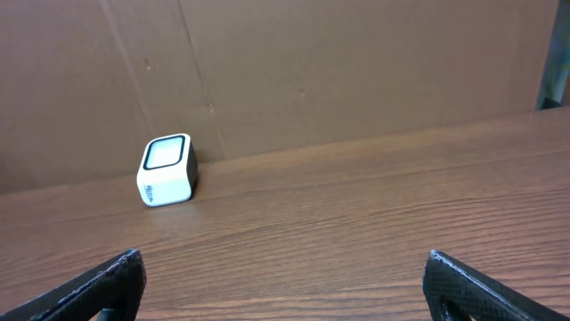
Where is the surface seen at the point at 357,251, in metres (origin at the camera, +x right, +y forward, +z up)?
(0.088, 0.336, -0.108)

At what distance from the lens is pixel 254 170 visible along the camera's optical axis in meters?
0.575

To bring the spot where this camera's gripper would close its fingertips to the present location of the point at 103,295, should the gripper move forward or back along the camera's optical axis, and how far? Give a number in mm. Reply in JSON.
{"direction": "back", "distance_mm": 21}

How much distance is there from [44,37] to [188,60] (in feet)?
0.927

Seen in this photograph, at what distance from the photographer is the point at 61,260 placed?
1.391 feet

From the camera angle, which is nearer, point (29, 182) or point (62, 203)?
point (62, 203)

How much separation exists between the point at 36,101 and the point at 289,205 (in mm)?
604

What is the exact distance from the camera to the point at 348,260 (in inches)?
12.85

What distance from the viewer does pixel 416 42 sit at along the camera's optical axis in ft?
1.780

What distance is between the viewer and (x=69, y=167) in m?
0.687

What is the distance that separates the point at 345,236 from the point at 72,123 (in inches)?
25.08

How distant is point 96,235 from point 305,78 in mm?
465

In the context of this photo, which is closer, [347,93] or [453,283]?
[453,283]

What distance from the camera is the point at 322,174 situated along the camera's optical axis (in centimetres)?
51.4

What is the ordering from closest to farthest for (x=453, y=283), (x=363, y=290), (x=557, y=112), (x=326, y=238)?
1. (x=453, y=283)
2. (x=363, y=290)
3. (x=326, y=238)
4. (x=557, y=112)

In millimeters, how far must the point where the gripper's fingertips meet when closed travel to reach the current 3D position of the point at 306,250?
272

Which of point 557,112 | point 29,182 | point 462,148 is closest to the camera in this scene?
point 462,148

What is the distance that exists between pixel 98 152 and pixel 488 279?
0.766m

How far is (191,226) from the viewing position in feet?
1.461

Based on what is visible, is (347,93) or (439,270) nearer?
(439,270)

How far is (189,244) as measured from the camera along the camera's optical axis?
0.405m

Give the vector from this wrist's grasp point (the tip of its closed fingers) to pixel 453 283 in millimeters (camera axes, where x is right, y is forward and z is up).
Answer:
(47, -17, 1)

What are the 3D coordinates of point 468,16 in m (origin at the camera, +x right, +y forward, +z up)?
(0.339, 0.521, 0.260)

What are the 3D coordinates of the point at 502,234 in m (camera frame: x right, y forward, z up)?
(0.246, 0.319, -0.084)

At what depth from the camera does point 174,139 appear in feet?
1.868

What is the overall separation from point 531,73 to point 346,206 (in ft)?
1.581

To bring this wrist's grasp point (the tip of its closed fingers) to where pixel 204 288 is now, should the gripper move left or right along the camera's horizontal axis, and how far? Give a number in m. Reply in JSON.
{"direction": "left", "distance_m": 0.089}
